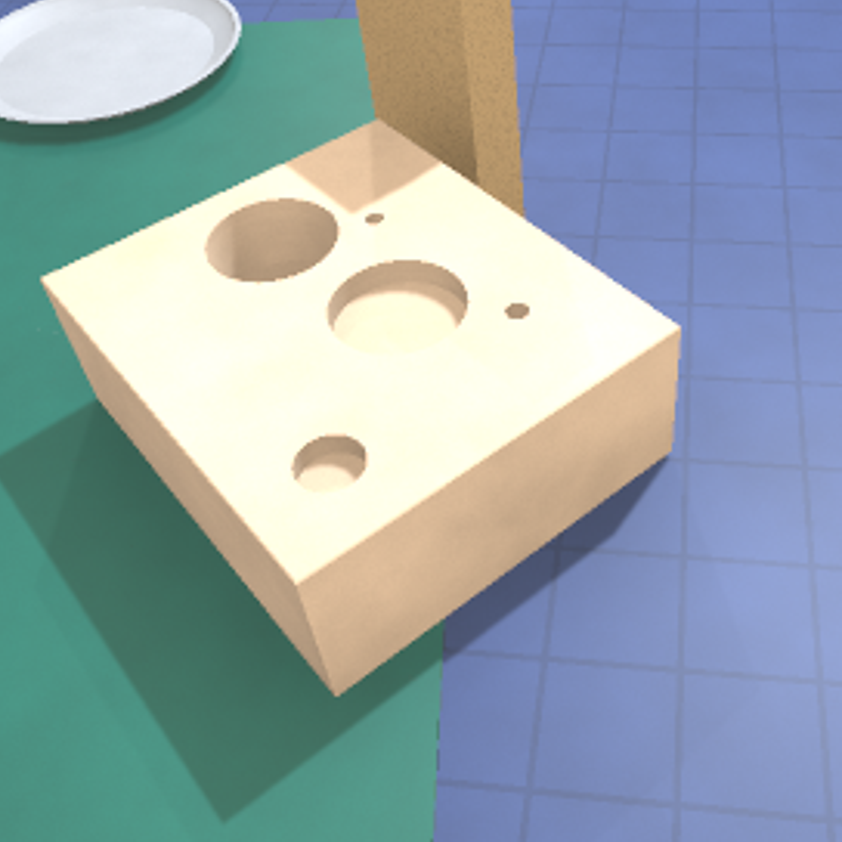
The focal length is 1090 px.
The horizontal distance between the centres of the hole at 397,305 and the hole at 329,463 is 2.3 inches.
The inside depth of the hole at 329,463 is 0.3 inches.
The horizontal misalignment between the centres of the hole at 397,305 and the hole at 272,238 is 2.1 inches.
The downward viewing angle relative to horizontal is 47 degrees.
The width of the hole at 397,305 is 1.6 inches.
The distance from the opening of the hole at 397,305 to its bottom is 0.3 inches.
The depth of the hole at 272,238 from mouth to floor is 1.0 inches.
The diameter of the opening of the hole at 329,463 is 0.7 inches.
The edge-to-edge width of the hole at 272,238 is 1.6 inches.
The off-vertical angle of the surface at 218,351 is 90 degrees.
